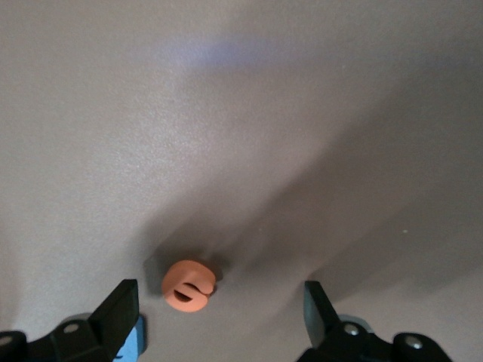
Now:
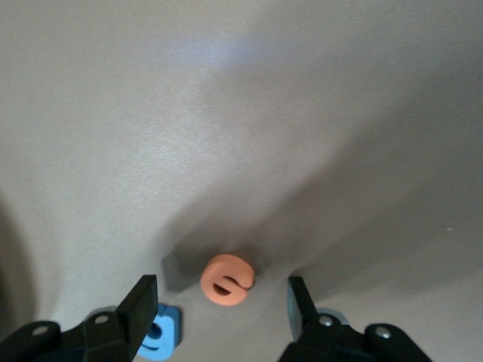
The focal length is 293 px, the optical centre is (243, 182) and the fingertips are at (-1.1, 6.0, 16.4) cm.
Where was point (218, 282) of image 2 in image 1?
[179, 289]
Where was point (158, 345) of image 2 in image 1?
[122, 354]
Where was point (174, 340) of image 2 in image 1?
[138, 347]
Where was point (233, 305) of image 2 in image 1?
[195, 311]
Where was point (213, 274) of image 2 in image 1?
[174, 280]
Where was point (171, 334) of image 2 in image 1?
[135, 341]
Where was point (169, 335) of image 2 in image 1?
[132, 342]
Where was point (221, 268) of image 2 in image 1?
[182, 275]
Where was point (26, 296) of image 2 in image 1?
out of view
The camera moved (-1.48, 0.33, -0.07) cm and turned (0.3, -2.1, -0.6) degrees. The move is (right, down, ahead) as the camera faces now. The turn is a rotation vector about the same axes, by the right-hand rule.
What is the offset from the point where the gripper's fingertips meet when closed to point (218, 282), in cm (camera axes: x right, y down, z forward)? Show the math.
In image 1: (179, 289)
Lens distortion: small
Without the rotation = (179, 289) rotated by (-0.3, 2.1, 0.6) degrees = (189, 289)
Parallax in x = 189 - 218 = -29 px
Pixels from centre = 189 - 243 = -54 px
Depth = (focal length × move right - pixels from centre × move ahead) / parallax = (293 × (-1.48) - (-54) × (-0.07)) / (-29) = (-433.64 - 3.78) / (-29) = -437.42 / (-29) = 15.1 cm
Right of the camera = (x - centre x) × depth / focal length = (218 - 243) × 15.1 / 293 = -1.3 cm
Down from the camera = (y - centre y) × depth / focal length = (282 - 182) × 15.1 / 293 = 5.2 cm
From the fingertips = (right, down, depth) - fingertips = (-1.3, 5.2, 15.1) - (-1.1, 6.0, 16.4) = (-0.2, -0.8, -1.3) cm
Is that point where the fingertips would close? yes
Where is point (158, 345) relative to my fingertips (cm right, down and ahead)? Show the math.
In image 1: (122, 354)
Lens distortion: small
Without the rotation = (122, 354) rotated by (-0.3, 2.1, 0.6) degrees = (132, 352)
Parallax in x = 132 - 158 = -26 px
Pixels from centre = 132 - 243 = -111 px
Depth = (focal length × move right - pixels from centre × move ahead) / parallax = (293 × (-1.48) - (-111) × (-0.07)) / (-26) = (-433.64 - 7.77) / (-26) = -441.41 / (-26) = 17.0 cm
Right of the camera ≈ -5.0 cm
Down from the camera ≈ 9.6 cm
From the fingertips = (right, down, depth) - fingertips = (-5.0, 9.6, 17.0) - (-1.1, 6.0, 16.4) = (-3.9, 3.6, 0.6) cm
Is that point where the fingertips would close? no
